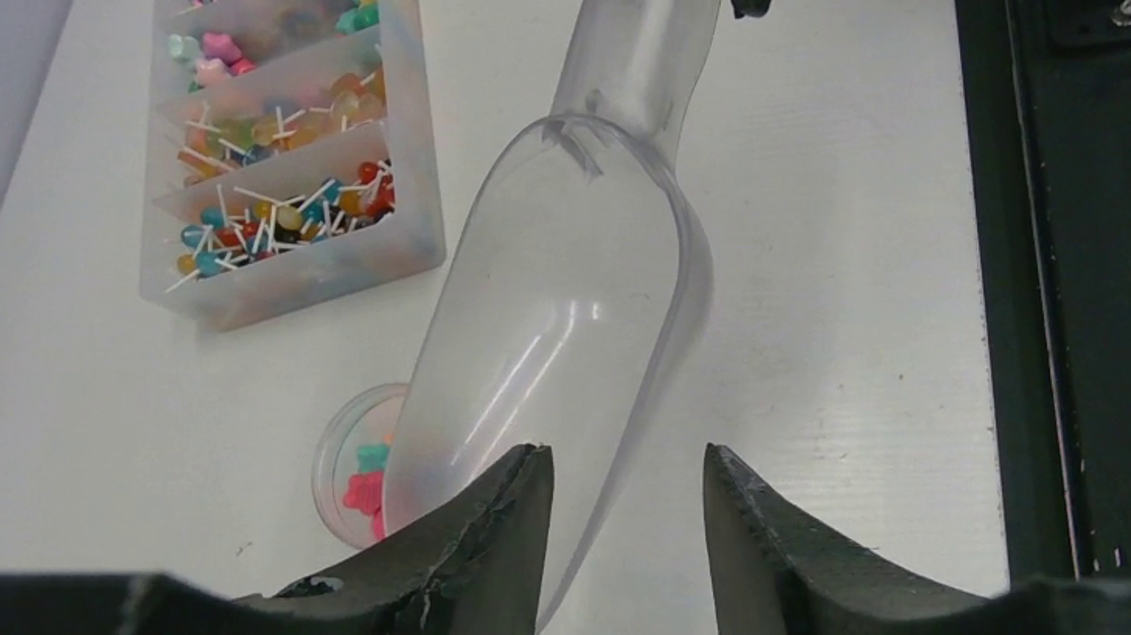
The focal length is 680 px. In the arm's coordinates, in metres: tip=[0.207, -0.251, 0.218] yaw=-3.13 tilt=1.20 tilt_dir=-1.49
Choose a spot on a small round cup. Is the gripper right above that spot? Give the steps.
Small round cup: at (364, 419)
Spot straight below the gripper: (702, 542)
Error right in the image: about -0.198 m
Error up in the image: about 0.073 m
Image right, in the arm's axes = (cos(yaw), sin(yaw)) = (cos(-3.13), sin(-3.13)) = (-1.000, -0.012)
Image up, in the arm's axes = (-sin(yaw), cos(yaw)) = (0.012, -1.000)
Move = error right * image right + error up * image up = -0.198 * (-1.000, -0.012) + 0.073 * (0.012, -1.000) = (0.199, -0.071) m
Target = tip + move = (0.207, -0.251) + (0.199, -0.071) = (0.406, -0.322) m
Length of the move = sqrt(0.199^2 + (-0.071)^2) = 0.211 m
Lined up (within 0.02 m)? 0.211 >= 0.02, so no
